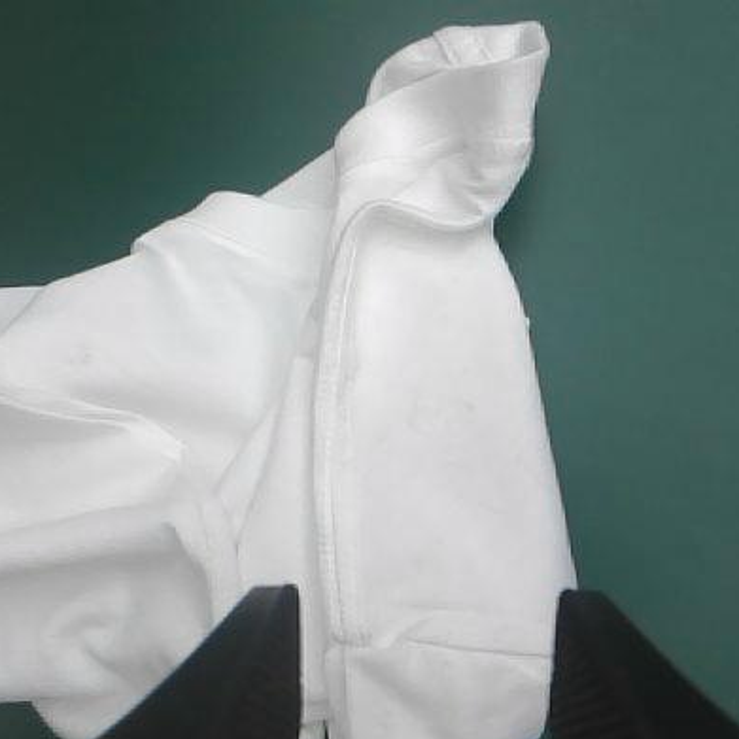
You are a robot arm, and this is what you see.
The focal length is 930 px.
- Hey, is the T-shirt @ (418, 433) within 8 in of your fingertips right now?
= yep
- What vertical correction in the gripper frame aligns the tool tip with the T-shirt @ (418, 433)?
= down: 1.1 in
